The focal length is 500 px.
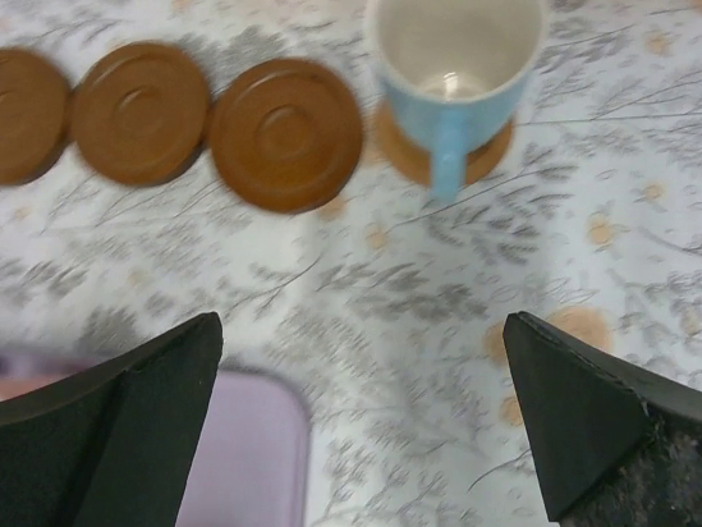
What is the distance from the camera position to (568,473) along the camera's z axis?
0.336 ft

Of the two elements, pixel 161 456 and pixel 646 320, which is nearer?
pixel 161 456

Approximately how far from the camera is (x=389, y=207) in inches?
12.89

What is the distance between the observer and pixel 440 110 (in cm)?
22.3

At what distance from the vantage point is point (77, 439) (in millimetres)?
77

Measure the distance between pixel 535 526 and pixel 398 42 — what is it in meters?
0.283

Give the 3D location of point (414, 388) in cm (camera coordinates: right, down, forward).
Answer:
(4.0, 7.7, 30.8)

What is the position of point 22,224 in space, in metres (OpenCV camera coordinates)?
(-0.242, -0.029, 0.372)

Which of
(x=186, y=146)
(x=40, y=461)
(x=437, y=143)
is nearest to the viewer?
(x=40, y=461)

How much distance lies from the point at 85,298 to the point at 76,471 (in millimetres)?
313

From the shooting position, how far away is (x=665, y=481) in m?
0.069

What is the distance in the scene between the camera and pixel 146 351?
109 mm

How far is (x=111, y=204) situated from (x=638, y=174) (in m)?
0.355

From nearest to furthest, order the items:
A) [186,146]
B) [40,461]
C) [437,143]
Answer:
[40,461] → [437,143] → [186,146]

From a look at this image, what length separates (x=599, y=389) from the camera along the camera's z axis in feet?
0.291

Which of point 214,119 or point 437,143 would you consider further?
point 214,119

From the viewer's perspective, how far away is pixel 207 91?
0.349 m

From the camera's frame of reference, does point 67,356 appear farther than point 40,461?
Yes

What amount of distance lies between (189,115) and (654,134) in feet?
1.004

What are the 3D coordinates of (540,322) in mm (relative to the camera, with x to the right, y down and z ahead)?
(48, 15, 126)

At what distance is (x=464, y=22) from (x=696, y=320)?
0.219 metres

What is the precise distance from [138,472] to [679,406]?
0.096 m

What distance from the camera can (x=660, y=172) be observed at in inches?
11.89
